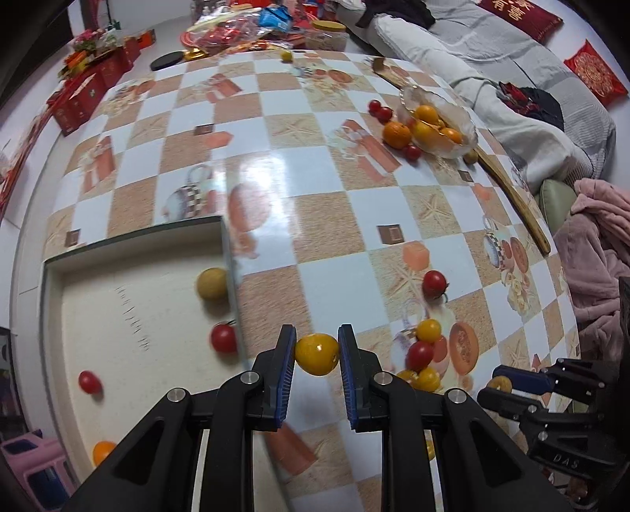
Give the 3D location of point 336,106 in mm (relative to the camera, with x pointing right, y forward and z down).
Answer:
(25, 278, -223)

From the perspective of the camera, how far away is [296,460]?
0.486 ft

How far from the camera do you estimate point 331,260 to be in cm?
20.5

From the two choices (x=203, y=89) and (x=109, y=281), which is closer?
(x=109, y=281)

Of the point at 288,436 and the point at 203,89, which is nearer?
the point at 288,436

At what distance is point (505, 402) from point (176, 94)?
52.4 centimetres

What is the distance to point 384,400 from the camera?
69 millimetres

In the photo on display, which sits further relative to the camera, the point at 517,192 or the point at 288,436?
the point at 517,192

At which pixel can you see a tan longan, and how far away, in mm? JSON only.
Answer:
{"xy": [213, 284], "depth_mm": 158}

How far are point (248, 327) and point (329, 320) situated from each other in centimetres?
6.4

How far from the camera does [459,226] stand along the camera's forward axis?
243 mm

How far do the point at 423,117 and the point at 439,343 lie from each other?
0.974 feet

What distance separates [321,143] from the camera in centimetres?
24.8

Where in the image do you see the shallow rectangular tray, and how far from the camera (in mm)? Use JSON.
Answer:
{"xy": [134, 236], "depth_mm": 153}

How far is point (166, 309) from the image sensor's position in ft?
0.544

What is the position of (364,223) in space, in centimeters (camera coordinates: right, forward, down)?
(4.4, 22.2, -4.2)

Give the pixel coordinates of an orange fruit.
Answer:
[103,451]

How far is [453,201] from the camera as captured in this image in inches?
10.02

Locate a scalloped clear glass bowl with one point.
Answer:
[469,130]

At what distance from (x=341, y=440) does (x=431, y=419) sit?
13.4cm

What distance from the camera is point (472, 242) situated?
238 mm
